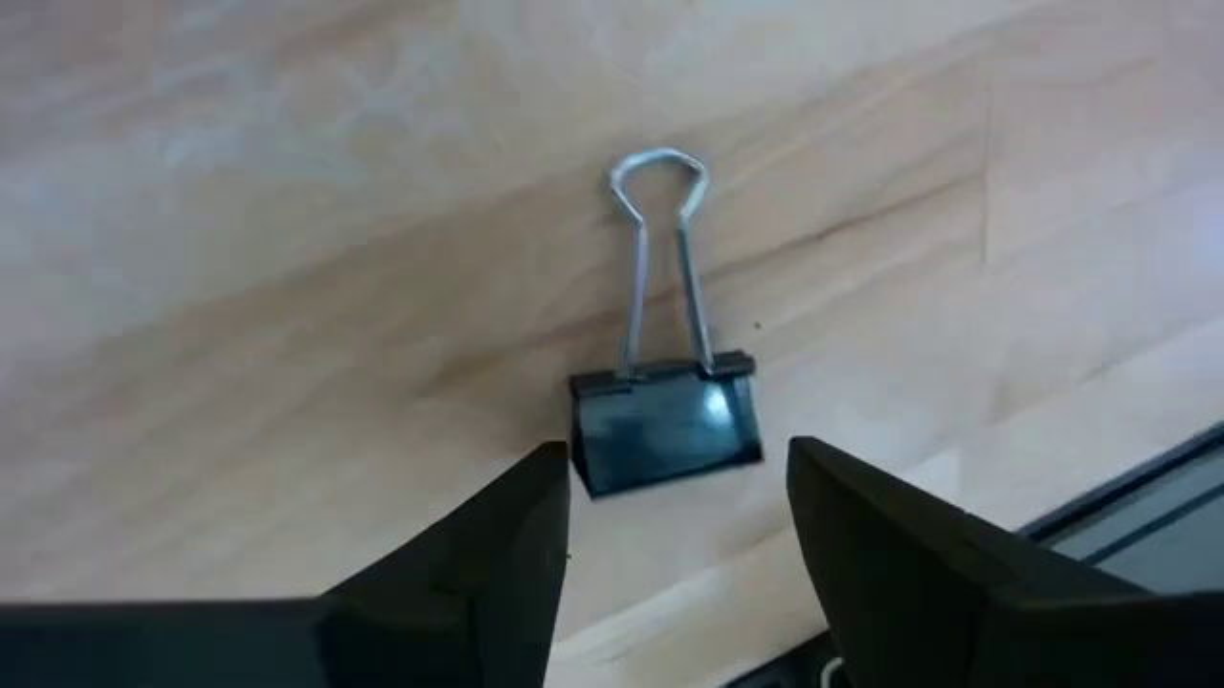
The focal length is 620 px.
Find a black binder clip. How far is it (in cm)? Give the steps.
Location: (668, 425)
Opposite edges: (640, 153), (669, 481)
Apparent size = √((669 − 640)² + (481 − 153)²) = 329 px
Physical size ≈ 5.6 cm
Distance = focal length × physical size ÷ apparent size = 620 × 5.6 ÷ 329 = 10.6 cm
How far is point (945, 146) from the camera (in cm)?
11.4
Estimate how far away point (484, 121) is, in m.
0.09
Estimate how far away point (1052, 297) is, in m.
0.14
